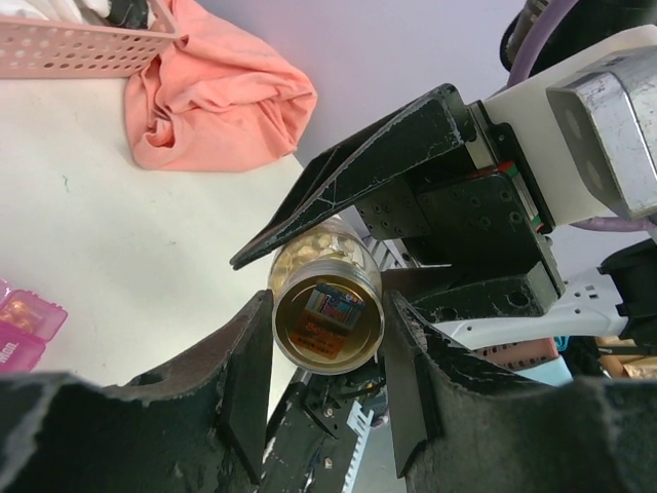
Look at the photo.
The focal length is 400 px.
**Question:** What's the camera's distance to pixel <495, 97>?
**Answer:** Around 15.2 centimeters

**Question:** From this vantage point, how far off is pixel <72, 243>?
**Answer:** Around 34.7 centimeters

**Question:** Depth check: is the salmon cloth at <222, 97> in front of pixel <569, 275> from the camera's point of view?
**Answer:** Yep

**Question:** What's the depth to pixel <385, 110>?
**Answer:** Around 65.9 centimeters

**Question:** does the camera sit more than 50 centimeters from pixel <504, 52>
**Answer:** Nope

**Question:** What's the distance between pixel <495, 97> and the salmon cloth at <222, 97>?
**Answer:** Around 45.7 centimeters

